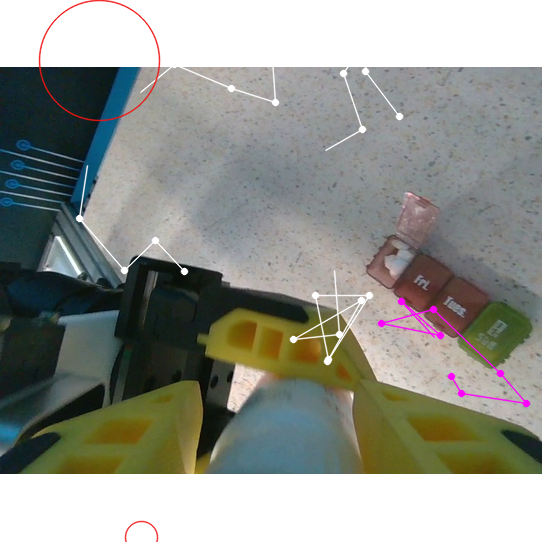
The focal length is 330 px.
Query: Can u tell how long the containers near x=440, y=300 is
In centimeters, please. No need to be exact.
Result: 4 centimetres.
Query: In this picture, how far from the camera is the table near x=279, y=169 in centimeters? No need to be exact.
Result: 35 centimetres.
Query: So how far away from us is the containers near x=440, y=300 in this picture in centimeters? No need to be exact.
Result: 24 centimetres.
